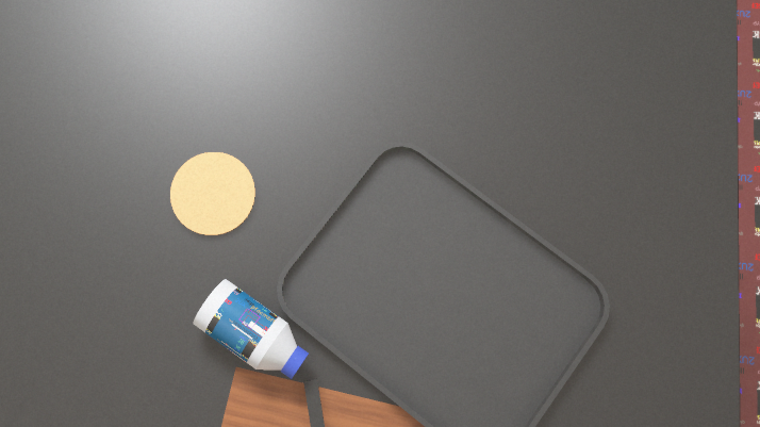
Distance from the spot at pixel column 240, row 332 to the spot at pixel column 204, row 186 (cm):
16.7
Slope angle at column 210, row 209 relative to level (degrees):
0
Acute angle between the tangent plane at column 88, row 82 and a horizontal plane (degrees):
0
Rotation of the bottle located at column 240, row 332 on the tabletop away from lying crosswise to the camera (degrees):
34
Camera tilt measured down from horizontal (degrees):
80
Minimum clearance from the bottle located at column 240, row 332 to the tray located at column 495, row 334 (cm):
0.8
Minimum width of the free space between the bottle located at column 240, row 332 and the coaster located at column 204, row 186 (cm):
5.3
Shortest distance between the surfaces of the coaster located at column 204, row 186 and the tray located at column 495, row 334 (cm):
6.5
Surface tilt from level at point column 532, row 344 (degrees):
0
